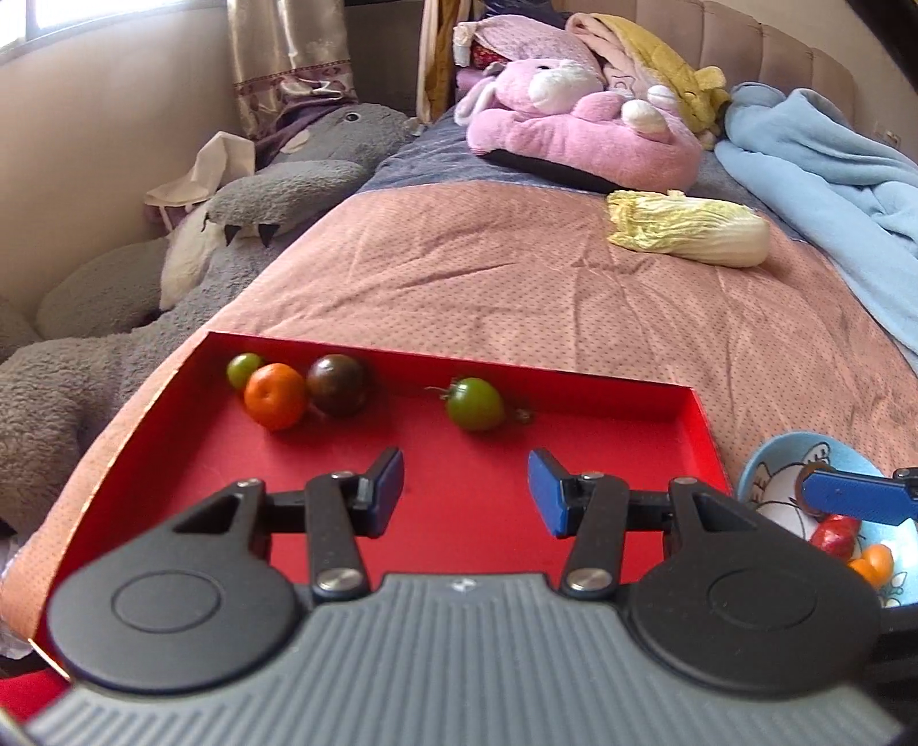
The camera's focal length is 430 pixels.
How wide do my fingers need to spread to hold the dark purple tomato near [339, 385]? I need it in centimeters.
3.6 centimeters
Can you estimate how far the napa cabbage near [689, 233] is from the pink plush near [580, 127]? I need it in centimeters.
22.5 centimeters
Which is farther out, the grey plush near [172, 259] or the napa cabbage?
the grey plush
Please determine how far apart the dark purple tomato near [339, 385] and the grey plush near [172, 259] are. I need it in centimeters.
79.2 centimeters
